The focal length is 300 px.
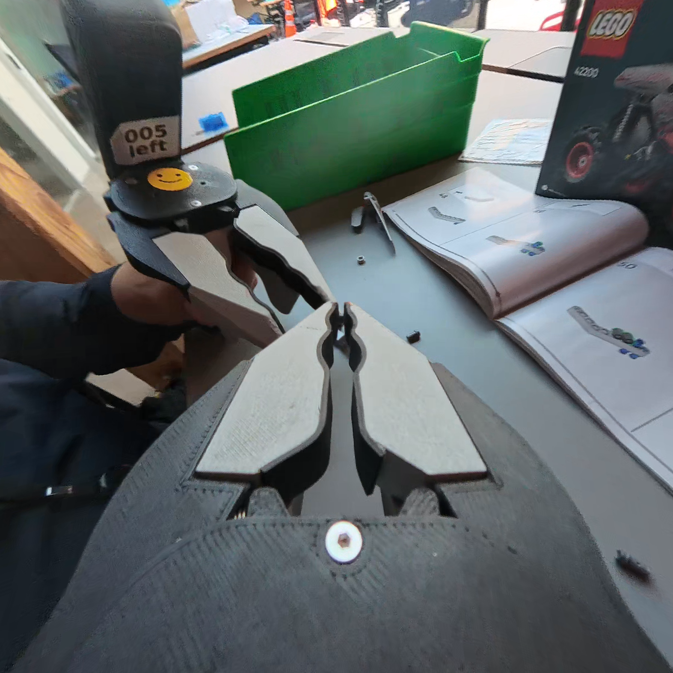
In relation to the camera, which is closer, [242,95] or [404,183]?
[404,183]

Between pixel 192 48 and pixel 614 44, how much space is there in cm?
367.1

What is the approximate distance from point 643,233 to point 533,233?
0.071 metres

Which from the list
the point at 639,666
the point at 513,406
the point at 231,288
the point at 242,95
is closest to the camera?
the point at 639,666

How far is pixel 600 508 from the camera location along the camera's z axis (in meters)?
0.142

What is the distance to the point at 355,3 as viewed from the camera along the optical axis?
12.148 ft

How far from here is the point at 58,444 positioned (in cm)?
25.5

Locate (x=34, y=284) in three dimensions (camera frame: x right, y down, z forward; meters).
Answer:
(-0.300, -0.052, 0.307)

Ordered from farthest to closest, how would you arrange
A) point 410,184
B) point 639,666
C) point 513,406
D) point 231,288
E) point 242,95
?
point 242,95 > point 410,184 > point 513,406 > point 231,288 > point 639,666

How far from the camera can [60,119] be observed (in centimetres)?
383.0

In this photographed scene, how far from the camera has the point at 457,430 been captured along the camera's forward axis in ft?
0.241

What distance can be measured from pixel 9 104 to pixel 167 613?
5.048 metres

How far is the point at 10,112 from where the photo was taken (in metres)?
3.117

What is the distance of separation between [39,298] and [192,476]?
343mm

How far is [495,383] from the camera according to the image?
0.191 m

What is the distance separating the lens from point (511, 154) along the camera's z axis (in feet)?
1.120

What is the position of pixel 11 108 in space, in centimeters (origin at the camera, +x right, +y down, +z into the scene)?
(-328.1, -229.9, 310.5)

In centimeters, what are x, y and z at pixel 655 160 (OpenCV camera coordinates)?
(20.9, -11.5, 19.3)

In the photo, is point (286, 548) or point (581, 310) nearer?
point (286, 548)

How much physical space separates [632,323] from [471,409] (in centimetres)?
18.3

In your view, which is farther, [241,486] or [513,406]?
[513,406]

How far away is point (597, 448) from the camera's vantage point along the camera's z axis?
157 millimetres

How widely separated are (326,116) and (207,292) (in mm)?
264
